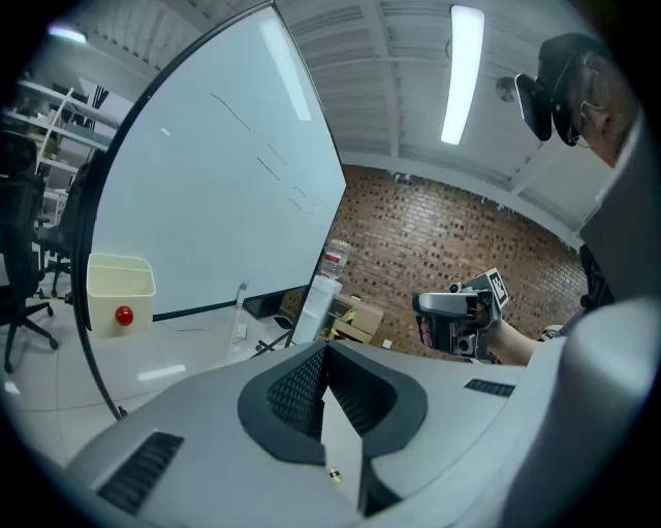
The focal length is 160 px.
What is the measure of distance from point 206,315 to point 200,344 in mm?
500

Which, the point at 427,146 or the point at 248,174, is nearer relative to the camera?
the point at 248,174

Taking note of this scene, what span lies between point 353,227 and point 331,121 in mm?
1616

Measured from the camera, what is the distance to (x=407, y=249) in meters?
1.69

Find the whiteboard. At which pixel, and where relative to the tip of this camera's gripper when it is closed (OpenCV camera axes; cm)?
(208, 176), offset (-28.1, -24.2, 17.7)

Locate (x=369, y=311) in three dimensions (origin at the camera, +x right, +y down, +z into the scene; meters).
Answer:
(0.431, 0.539, 1.456)

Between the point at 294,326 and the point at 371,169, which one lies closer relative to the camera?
the point at 294,326

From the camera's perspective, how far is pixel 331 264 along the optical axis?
1.68 m

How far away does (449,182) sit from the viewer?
5.094 ft

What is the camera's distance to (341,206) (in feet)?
6.78

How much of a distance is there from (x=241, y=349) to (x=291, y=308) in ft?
3.20

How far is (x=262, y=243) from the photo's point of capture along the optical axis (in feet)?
1.85

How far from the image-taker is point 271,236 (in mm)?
593

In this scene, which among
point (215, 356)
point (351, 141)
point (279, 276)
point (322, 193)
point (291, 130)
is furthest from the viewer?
point (351, 141)

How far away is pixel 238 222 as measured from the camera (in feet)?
1.39

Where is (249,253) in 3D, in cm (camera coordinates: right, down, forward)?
(-26.7, -1.5, 51.4)

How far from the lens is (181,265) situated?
296 mm

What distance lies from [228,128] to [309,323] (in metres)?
1.70
